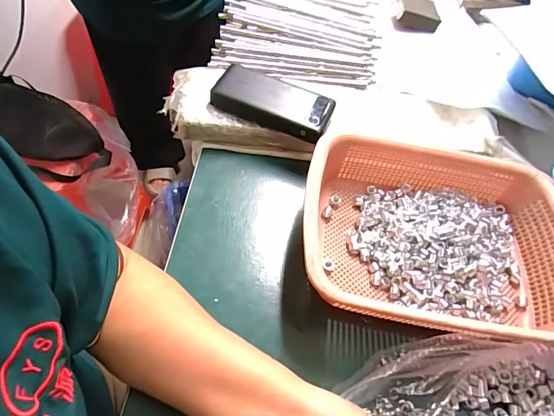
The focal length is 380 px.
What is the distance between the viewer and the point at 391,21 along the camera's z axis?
0.704 m

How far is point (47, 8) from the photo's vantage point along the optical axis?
3.916ft

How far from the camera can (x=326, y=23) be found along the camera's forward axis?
0.597 meters

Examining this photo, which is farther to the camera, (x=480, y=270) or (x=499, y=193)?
(x=499, y=193)

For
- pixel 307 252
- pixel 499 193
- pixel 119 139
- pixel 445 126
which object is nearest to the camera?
pixel 307 252

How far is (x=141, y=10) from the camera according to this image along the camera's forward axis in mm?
733

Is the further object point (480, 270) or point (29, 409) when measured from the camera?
point (480, 270)

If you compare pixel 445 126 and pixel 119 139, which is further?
pixel 119 139

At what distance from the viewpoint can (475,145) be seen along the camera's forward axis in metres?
0.544

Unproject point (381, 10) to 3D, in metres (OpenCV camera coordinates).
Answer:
(0.178, -0.339, 0.669)

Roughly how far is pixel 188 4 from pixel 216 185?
0.555 meters

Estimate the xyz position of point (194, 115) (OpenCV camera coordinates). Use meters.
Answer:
(-0.107, -0.118, 0.490)

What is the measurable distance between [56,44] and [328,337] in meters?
1.420

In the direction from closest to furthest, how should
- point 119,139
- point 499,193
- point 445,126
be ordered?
point 499,193
point 445,126
point 119,139

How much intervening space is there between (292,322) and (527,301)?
0.865 feet

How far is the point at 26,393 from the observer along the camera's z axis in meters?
0.194

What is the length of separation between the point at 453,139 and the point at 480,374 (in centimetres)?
31.1

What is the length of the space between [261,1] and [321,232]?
1.240 ft

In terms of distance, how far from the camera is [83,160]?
77.1 cm

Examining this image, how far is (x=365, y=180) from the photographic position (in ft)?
1.653

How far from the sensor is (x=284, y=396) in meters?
0.289

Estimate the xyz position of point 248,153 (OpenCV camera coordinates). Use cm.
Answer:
(-3.9, -7.4, 51.9)

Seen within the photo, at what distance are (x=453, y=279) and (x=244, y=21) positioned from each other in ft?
1.499
